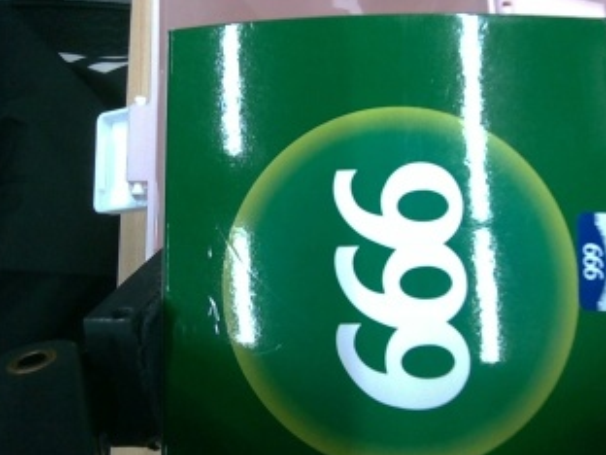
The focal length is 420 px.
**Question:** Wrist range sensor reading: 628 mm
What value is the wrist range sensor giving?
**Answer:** The wrist range sensor reads 628 mm.

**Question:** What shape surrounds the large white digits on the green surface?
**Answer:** A circle with a yellow-green edge

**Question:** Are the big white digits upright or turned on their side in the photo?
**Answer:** Turned on their side

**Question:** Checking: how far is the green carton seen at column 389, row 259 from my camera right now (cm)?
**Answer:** 6.5 centimetres

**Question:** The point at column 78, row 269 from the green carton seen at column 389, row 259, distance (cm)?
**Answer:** 27.3 centimetres

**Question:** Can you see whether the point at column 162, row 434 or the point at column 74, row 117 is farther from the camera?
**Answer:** the point at column 74, row 117

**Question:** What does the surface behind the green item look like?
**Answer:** Pale pinkish, with a wood-coloured edge

